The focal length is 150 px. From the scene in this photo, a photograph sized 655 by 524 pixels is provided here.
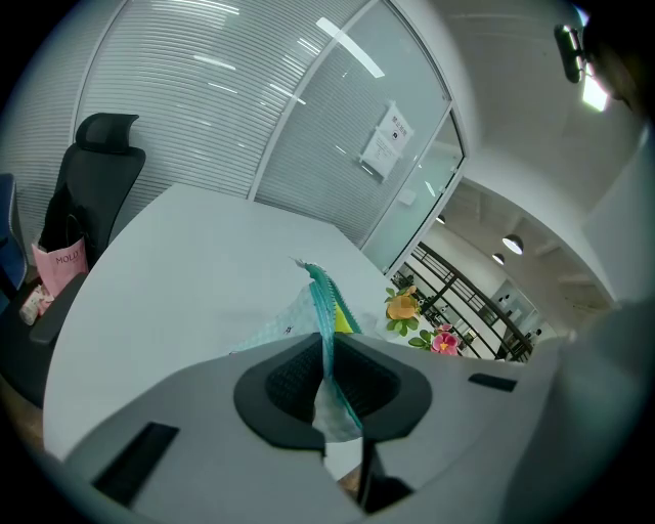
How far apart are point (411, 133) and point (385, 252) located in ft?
5.266

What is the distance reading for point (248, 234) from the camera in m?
0.476

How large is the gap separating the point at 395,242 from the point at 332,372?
231.2 cm

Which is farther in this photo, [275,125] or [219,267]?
[275,125]

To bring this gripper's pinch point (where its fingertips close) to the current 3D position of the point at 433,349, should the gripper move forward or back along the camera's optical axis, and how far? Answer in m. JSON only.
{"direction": "forward", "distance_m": 0.156}

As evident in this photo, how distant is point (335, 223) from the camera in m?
1.183

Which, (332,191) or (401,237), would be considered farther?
(401,237)

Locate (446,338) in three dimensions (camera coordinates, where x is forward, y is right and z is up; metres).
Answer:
(0.267, 0.264, -0.174)

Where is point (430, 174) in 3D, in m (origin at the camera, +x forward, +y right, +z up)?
(1.604, 1.319, 1.081)

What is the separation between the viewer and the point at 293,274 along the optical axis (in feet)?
1.404

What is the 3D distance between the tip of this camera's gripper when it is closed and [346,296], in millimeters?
365

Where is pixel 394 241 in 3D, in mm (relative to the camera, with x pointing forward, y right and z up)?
(2149, 995, 268)

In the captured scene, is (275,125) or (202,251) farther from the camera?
(275,125)

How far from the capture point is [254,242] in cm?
46.3

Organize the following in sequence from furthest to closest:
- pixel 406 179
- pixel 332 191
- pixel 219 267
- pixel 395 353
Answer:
pixel 406 179
pixel 332 191
pixel 219 267
pixel 395 353

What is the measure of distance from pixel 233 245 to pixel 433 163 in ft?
7.309

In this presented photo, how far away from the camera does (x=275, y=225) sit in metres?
0.639

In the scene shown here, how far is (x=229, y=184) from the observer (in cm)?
66.3

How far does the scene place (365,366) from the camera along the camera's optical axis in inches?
2.87

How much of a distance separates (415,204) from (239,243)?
2.193 m

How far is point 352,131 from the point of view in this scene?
775 millimetres

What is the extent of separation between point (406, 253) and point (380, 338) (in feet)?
6.864

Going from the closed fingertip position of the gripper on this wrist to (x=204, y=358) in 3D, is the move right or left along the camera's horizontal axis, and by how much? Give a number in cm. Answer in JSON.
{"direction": "left", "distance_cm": 18.3}

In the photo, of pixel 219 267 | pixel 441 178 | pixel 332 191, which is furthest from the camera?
pixel 441 178

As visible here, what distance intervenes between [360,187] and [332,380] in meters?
1.188

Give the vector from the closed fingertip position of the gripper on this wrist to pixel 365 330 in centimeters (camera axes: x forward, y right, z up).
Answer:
(27.0, 9.5, -13.4)

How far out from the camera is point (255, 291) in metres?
0.317
